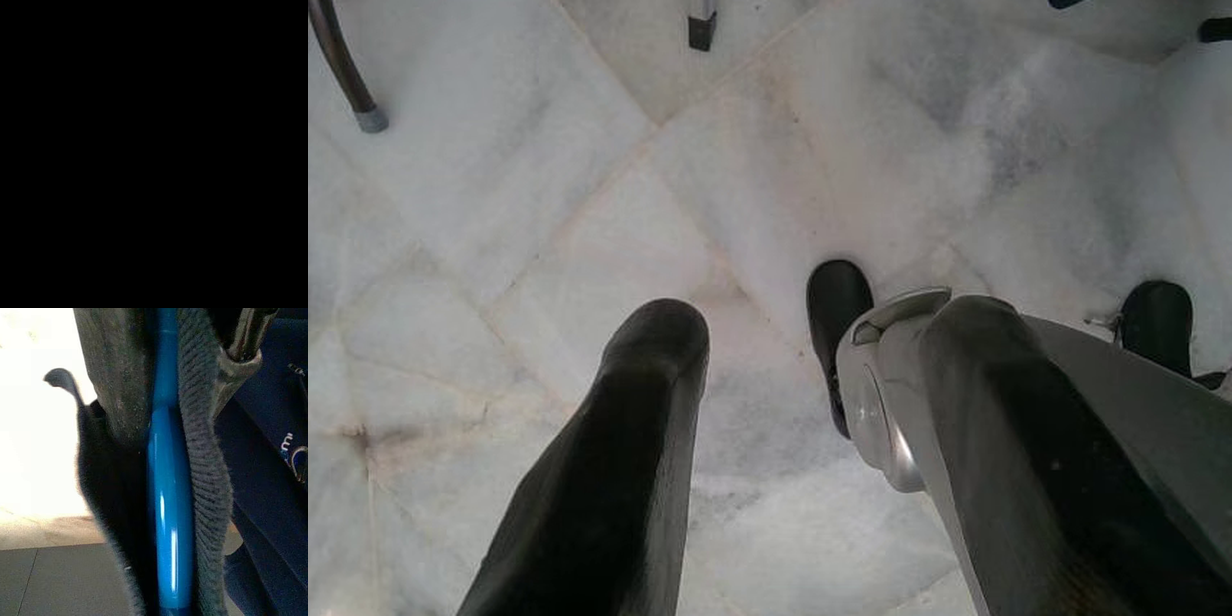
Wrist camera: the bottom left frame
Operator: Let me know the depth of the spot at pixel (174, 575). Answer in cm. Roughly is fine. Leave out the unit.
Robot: 7
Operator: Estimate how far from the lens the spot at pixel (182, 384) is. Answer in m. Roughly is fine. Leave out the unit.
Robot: 0.06
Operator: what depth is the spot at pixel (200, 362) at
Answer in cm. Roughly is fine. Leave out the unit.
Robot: 6
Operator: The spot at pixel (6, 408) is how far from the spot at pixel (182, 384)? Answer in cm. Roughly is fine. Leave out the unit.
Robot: 85
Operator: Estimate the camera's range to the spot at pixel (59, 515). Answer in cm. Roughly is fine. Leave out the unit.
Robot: 102
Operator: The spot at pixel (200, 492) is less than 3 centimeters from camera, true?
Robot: Nope
